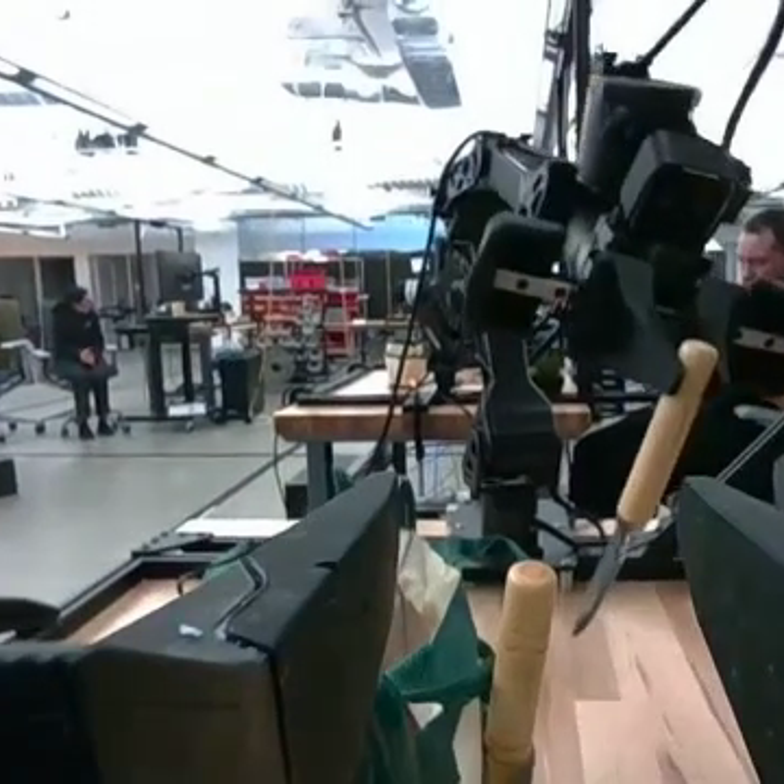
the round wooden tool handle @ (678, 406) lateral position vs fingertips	7.3 centimeters right
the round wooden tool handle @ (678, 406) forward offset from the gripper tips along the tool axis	19.1 centimeters
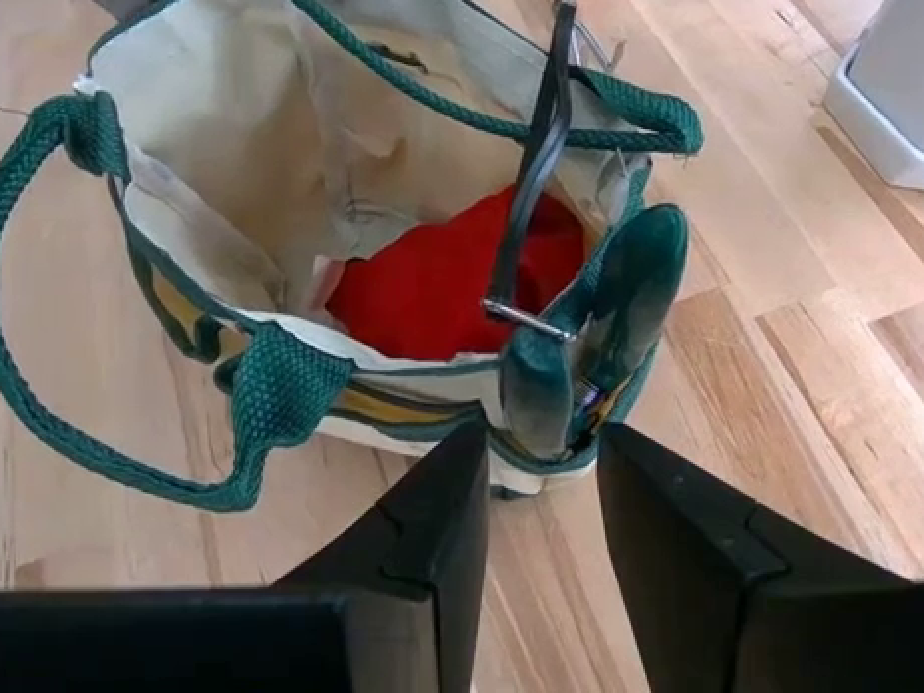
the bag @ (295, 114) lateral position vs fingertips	9.4 centimeters left
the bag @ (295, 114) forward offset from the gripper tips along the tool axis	19.0 centimeters
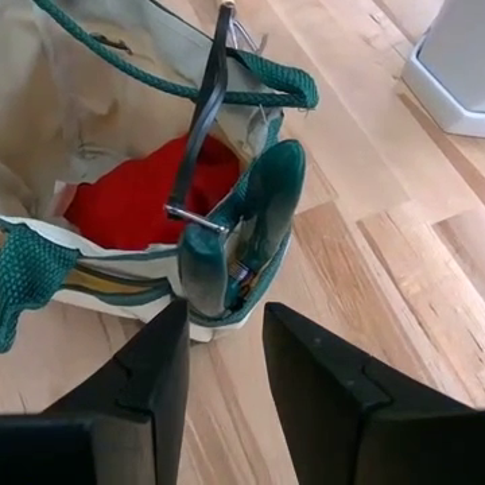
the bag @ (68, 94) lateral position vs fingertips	9.1 centimeters left
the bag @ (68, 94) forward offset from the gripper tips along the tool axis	20.1 centimeters
